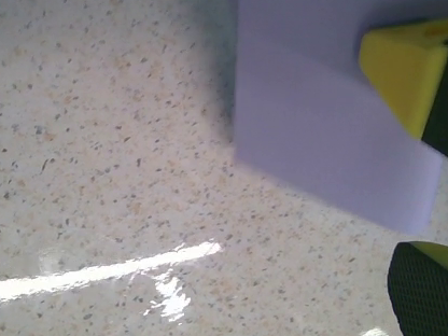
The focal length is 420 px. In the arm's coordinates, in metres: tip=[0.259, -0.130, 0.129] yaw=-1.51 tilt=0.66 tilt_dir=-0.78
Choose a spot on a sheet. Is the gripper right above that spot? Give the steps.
Sheet: pixel (344, 10)
Spot straight below the gripper: (59, 165)
Error right in the picture ~ 0.087 m
Error up in the picture ~ 0.067 m
Picture right, in the arm's axes = (cos(yaw), sin(yaw)) = (cos(-1.51), sin(-1.51)) = (0.061, -0.998)
Picture up, in the arm's axes = (-sin(yaw), cos(yaw)) = (0.998, 0.061)
Move = error right * picture right + error up * picture up = 0.087 * (0.061, -0.998) + 0.067 * (0.998, 0.061) = (0.072, -0.083) m
New position = tip + move = (0.259, -0.130) + (0.072, -0.083) = (0.331, -0.213) m
Distance to move = sqrt(0.072**2 + (-0.083)**2) = 0.110 m
Lined up (within 0.02 m)? 0.110 >= 0.02, so no
